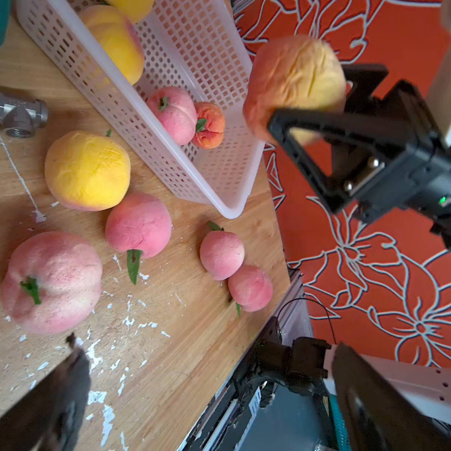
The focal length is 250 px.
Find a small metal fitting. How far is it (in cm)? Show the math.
Pixel: (19, 116)
Endpoints: (10, 136), (18, 99)
Apparent size = √((18 − 10)² + (136 − 99)²) = 38 px
True size ≈ 3.1 cm
Depth = focal length × true size ÷ apparent size = 250 × 3.1 ÷ 38 = 20.4 cm
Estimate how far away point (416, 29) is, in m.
0.48
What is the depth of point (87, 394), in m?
0.10
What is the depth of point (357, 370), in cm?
7.9
